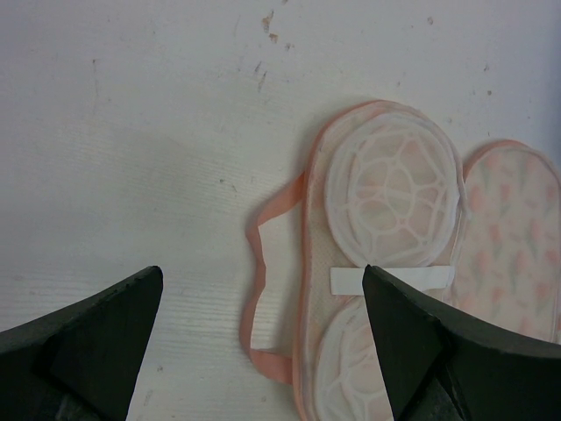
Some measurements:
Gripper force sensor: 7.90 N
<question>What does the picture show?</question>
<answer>A pink-edged fabric item with round mesh-like panels and a strap lies on a pale, marked surface, with a similar pinkish piece beside it and dark gripper fingers in the foreground.</answer>
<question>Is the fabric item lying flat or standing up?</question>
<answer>The fabric item is lying flat on the surface.</answer>
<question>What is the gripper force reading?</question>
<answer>The gripper force reading is 7.90 N.</answer>
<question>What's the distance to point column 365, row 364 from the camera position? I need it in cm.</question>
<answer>32.9 cm.</answer>
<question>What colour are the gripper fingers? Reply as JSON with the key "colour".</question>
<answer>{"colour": "black"}</answer>
